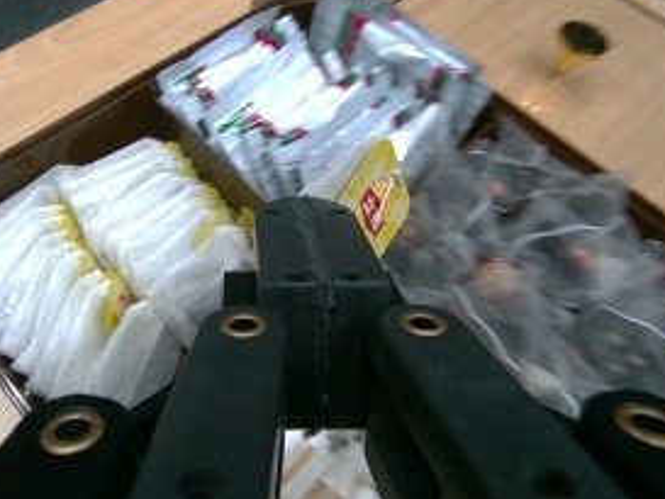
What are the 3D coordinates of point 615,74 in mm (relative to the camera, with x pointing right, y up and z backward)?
(199, 125, -405)

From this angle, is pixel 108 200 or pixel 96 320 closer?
pixel 96 320

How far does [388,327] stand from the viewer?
0.081 m

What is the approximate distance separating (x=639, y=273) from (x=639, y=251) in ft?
0.045

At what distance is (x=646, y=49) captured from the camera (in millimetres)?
426

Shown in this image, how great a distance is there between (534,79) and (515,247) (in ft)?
0.642

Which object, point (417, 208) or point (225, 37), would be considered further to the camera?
point (225, 37)

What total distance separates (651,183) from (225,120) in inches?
10.73

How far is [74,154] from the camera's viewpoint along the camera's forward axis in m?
0.233

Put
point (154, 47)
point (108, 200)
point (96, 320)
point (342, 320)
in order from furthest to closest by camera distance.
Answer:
point (154, 47) > point (108, 200) > point (96, 320) > point (342, 320)

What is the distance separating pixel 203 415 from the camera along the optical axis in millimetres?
60

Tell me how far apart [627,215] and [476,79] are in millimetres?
92

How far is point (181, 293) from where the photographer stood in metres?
0.223

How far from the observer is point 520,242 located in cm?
24.3

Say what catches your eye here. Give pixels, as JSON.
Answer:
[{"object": "yellow-tagged tea bag", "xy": [378, 195]}]

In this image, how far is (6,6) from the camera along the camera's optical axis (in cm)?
121.3

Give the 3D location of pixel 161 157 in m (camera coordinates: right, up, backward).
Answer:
(-0.083, 0.045, -0.247)

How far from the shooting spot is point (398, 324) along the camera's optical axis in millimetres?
82
